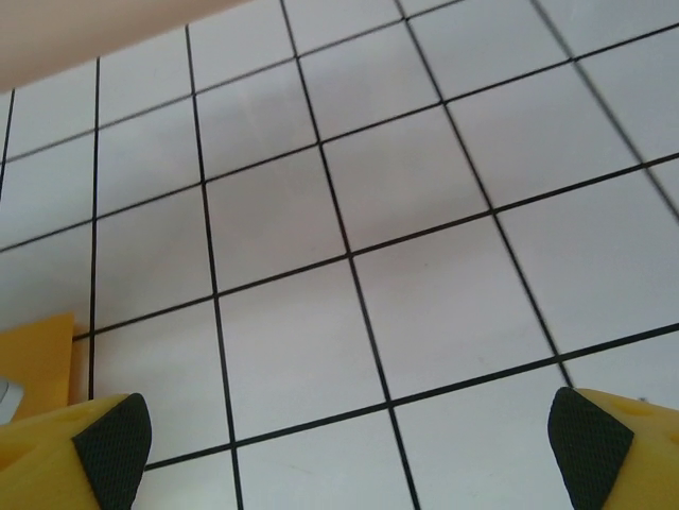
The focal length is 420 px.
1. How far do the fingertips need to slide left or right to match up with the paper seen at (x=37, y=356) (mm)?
224 to the left
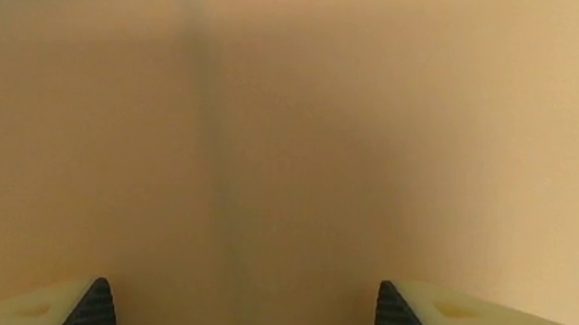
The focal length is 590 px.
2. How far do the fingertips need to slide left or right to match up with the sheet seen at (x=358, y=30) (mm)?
19 to the right
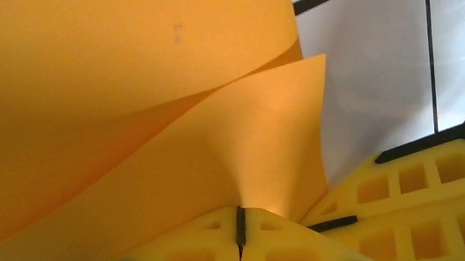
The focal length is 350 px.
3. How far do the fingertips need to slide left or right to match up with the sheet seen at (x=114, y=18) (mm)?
25 to the left
